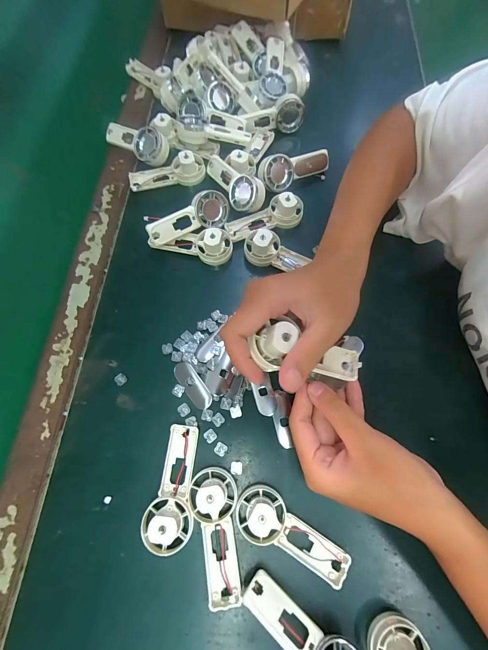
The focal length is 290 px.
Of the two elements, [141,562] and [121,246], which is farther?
[121,246]

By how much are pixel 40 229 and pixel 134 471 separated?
6.711 feet

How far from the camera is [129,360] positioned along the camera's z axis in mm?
290

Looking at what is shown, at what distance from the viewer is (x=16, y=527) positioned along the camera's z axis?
24.1 centimetres

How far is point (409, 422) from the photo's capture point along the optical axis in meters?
0.32

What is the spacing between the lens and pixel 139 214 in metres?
0.35

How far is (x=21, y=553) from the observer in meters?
0.23

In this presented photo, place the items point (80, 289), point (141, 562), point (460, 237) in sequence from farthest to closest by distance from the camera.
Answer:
1. point (80, 289)
2. point (460, 237)
3. point (141, 562)

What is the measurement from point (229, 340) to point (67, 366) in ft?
0.63

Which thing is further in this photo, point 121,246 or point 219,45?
point 219,45

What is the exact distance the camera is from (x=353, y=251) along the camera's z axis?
0.24 meters

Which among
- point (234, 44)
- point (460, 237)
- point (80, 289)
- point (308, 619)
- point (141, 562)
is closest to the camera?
point (308, 619)

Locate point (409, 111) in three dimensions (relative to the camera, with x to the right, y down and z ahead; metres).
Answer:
(0.165, -0.212, 0.290)

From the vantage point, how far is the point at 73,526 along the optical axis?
0.24 m

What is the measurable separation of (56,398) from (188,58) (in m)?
0.47

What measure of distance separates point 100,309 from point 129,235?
9.8 centimetres

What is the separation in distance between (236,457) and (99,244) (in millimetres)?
275

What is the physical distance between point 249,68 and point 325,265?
1.154 ft

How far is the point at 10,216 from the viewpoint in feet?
5.39

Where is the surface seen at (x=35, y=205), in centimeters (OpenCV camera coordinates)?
(-125.7, -71.9, 175.4)

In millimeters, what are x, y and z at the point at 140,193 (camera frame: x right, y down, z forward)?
(-126, -160, 356)

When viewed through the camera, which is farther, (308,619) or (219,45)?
(219,45)

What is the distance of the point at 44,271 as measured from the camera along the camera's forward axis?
5.555ft
